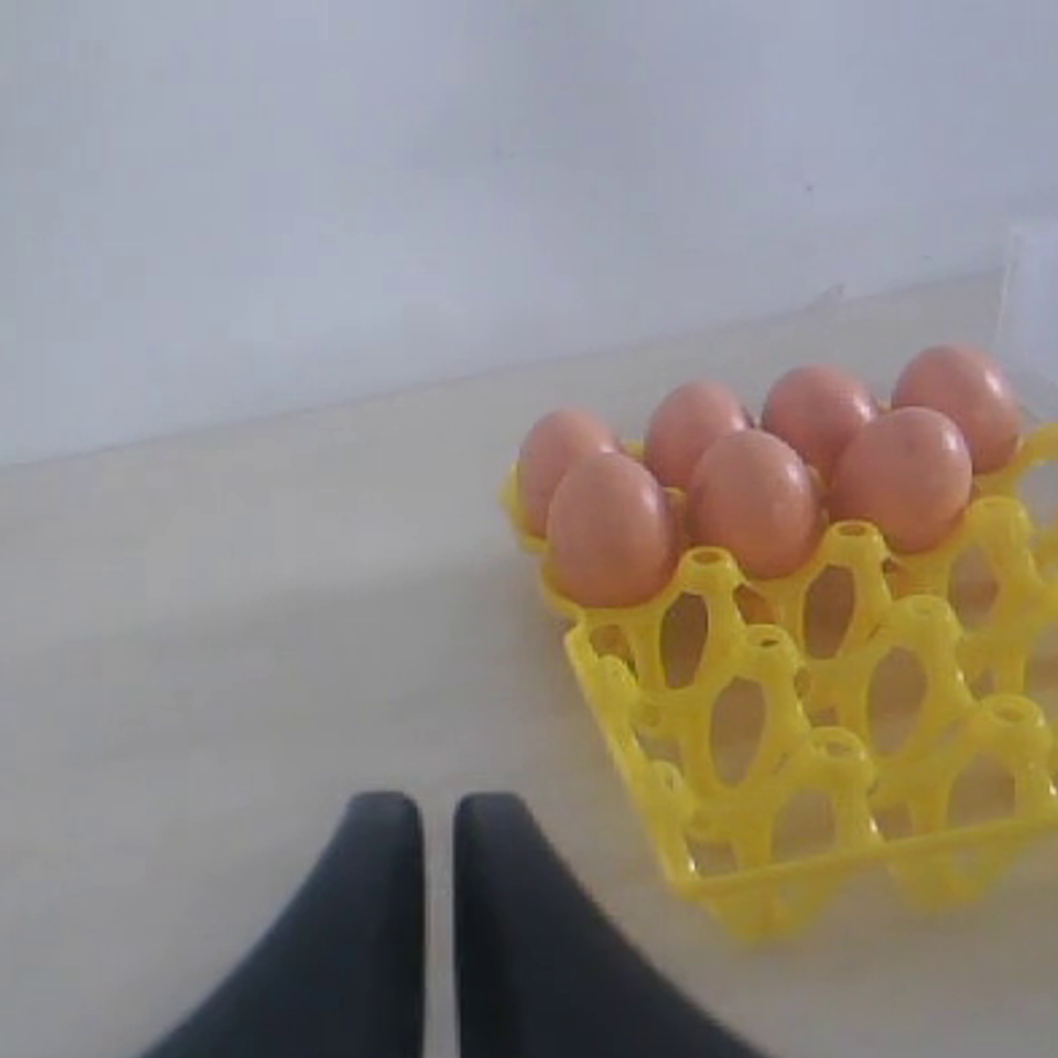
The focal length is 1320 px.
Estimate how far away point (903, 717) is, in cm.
40.8
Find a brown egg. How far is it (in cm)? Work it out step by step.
Pixel: (951, 380)
Opposite edges: (912, 358), (1015, 440)
Size in the image = sqrt((1015 - 912)**2 + (440 - 358)**2) = 132 px
Physical size ~ 4.7 cm
Distance = focal length * physical size / size in the image = 1320 * 4.7 / 132 = 47.0 cm
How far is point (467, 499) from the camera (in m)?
0.58
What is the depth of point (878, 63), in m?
0.67
